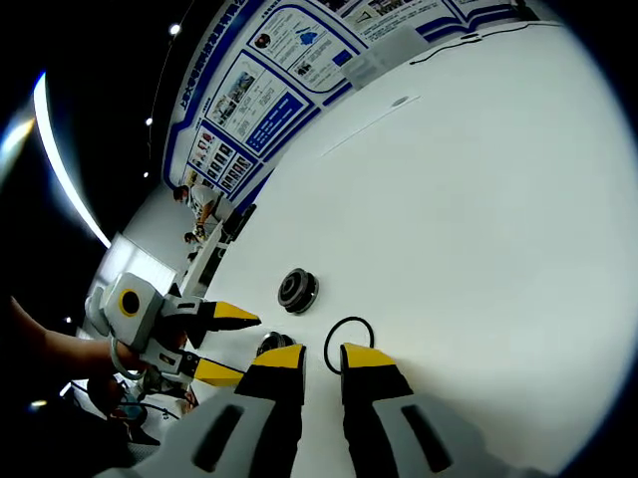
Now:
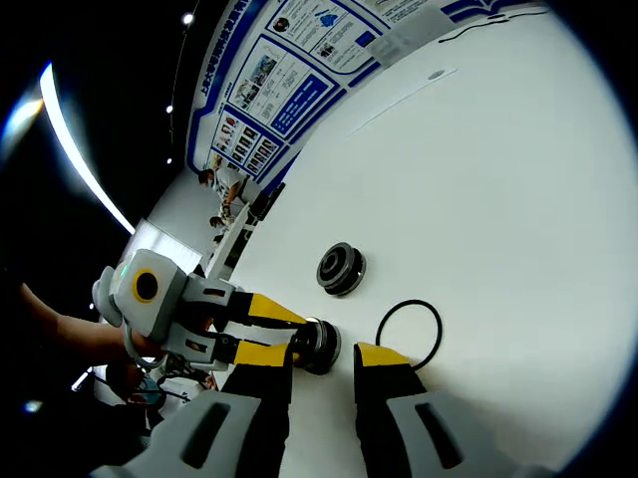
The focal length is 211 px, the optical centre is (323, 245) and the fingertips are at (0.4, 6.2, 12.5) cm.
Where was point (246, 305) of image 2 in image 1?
[212, 311]
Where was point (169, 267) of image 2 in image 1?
[149, 289]
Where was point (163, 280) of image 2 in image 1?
[144, 299]
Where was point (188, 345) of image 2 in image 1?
[161, 358]
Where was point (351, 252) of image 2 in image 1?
[305, 276]
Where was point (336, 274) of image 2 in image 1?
[292, 295]
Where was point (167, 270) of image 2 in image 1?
[147, 291]
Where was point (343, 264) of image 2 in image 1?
[298, 287]
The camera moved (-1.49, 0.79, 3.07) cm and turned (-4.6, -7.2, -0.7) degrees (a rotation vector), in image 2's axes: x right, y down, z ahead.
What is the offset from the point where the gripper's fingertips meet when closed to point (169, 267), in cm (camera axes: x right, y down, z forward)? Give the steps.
Same point in image 1: (149, 289)
Lens distortion: too large to triangulate
Depth by eye ≈ 15.3 cm
Right of the camera ≈ -13.8 cm
Down from the camera ≈ 2.0 cm
From the fingertips = (right, down, depth) - fingertips = (-13.8, 2.0, 15.3) - (0.4, 6.2, 12.5) = (-14.2, -4.2, 2.8) cm
Between the fingers? no
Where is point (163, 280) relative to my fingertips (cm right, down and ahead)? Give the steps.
Same point in image 1: (144, 299)
Lens distortion: too large to triangulate
Depth by eye ≈ 14.3 cm
Right of the camera ≈ -13.8 cm
Down from the camera ≈ 3.0 cm
From the fingertips = (right, down, depth) - fingertips = (-13.8, 3.0, 14.3) - (0.4, 6.2, 12.5) = (-14.2, -3.2, 1.8) cm
Between the fingers? no
